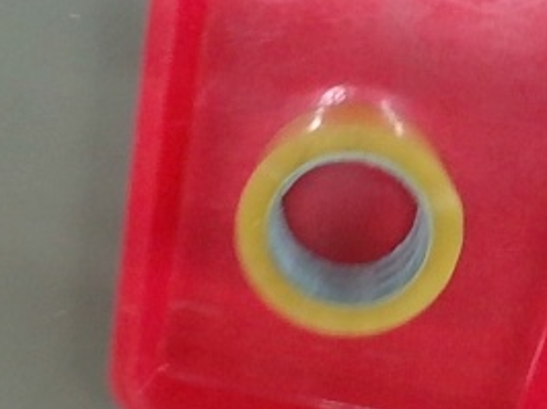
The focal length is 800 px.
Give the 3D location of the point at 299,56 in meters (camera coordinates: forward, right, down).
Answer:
(0.417, 0.013, -0.077)

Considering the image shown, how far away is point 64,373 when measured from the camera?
49.4 cm

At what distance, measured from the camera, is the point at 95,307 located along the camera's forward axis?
0.477 m

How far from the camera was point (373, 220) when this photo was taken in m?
0.442

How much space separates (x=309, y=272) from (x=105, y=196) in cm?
12.5

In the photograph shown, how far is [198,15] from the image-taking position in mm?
407

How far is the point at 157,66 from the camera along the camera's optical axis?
0.396 meters

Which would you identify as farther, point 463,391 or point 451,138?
point 463,391

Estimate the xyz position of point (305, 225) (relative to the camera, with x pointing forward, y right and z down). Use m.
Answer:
(0.446, 0.018, 0.012)

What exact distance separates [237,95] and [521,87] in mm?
148

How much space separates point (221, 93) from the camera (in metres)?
0.427

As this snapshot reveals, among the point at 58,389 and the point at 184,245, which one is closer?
the point at 184,245

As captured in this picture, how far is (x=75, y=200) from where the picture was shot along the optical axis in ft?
1.497

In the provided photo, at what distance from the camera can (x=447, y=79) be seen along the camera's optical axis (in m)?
0.414

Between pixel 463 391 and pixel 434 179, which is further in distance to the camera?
pixel 463 391

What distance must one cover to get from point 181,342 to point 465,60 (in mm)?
230

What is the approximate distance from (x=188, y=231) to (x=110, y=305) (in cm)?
7.0

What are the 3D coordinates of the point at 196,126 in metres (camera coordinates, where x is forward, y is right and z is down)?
(0.435, -0.042, -0.042)

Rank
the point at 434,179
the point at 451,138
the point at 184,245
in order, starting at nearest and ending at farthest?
the point at 434,179, the point at 451,138, the point at 184,245

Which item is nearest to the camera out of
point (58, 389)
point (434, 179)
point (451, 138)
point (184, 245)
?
point (434, 179)

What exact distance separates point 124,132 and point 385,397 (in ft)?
0.722

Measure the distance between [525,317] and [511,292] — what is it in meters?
0.018

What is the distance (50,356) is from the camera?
0.491m
